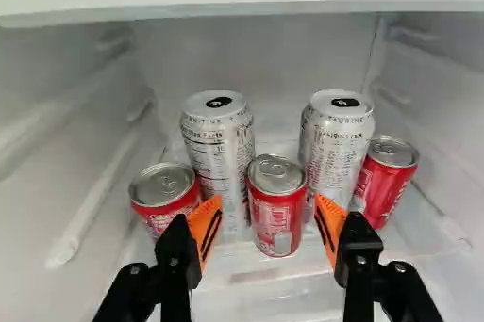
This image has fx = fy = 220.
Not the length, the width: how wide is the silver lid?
50 millimeters.

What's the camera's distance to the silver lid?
202 millimeters.

